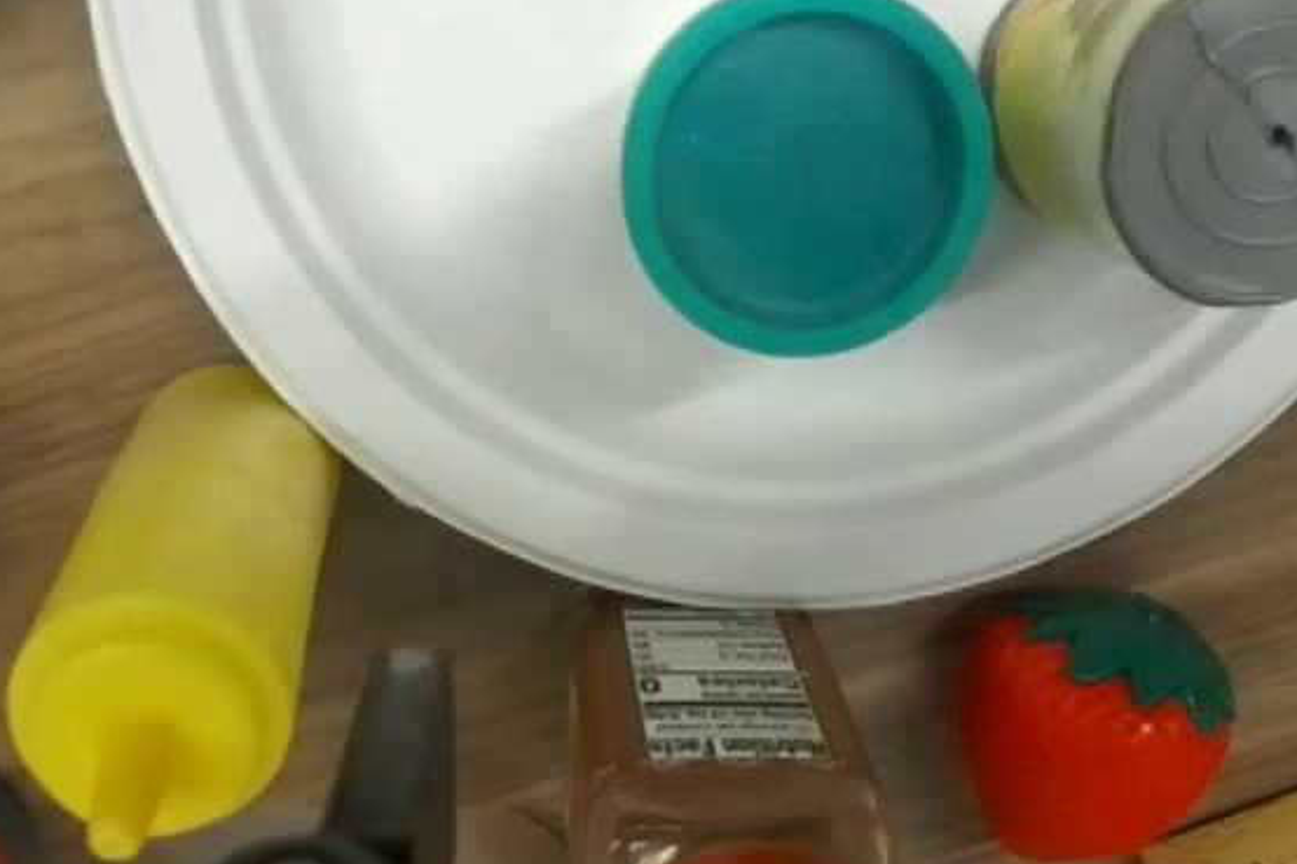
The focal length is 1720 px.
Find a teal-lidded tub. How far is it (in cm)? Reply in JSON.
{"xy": [813, 162], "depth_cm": 23.1}
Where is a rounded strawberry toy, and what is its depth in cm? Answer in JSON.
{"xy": [1094, 741], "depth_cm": 28.1}
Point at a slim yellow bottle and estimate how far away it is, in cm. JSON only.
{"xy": [188, 605], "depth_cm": 21.1}
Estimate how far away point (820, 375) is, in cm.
29.3
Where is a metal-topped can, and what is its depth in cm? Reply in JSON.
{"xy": [1277, 127], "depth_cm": 22.0}
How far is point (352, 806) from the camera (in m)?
0.127
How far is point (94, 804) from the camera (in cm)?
20.1
